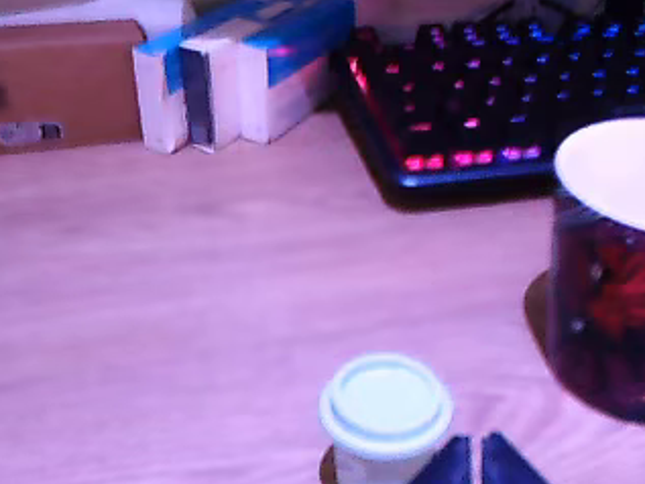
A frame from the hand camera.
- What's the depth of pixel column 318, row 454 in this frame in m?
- Close to 0.265 meters.
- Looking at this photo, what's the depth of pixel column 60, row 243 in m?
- About 0.350 meters from the camera.
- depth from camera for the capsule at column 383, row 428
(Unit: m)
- It's about 0.221 meters away.
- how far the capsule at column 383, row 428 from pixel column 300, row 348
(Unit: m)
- approx 0.085 meters
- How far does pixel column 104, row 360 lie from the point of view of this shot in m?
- 0.297 meters from the camera.
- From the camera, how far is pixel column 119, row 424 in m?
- Depth: 0.275 meters.
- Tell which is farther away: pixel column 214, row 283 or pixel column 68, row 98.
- Probably pixel column 68, row 98.
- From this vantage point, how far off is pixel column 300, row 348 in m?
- 0.302 meters or so.
